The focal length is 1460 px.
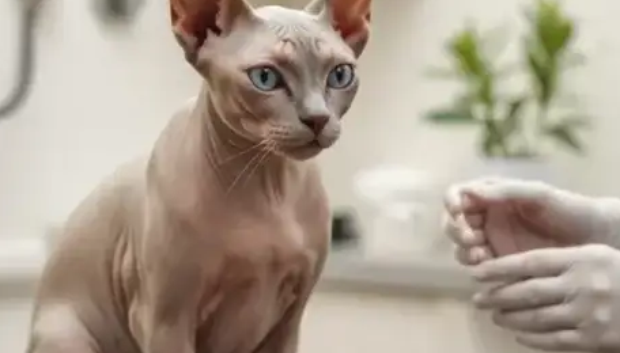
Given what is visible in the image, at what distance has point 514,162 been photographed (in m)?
2.24

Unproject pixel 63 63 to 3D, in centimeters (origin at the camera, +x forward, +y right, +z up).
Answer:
(247, -42, 19)

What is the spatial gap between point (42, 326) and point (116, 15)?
152 cm

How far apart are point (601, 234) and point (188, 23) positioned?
19.5 inches

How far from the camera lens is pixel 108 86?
2538 mm

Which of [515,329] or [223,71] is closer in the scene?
[223,71]

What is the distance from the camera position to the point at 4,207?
7.83 ft

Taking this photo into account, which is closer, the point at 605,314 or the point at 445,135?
the point at 605,314

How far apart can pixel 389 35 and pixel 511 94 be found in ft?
1.03

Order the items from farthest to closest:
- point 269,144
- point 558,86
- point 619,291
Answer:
point 558,86 → point 619,291 → point 269,144

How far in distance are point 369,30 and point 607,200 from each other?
1.30ft

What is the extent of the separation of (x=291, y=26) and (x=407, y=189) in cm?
145

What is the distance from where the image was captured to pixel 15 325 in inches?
93.1

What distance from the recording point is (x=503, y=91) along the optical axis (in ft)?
8.10

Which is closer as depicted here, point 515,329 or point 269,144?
point 269,144

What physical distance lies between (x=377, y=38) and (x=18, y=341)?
2.80 ft

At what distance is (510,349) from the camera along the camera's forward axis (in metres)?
2.22

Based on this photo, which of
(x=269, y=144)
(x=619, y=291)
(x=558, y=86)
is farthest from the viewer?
(x=558, y=86)

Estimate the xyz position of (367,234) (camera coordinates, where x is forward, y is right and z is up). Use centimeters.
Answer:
(246, 10, -10)

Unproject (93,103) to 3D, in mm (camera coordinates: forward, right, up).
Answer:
(2516, -373, 125)

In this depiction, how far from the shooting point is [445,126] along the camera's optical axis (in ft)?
8.39

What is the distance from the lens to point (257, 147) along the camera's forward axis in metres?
0.94

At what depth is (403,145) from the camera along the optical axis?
2.64m
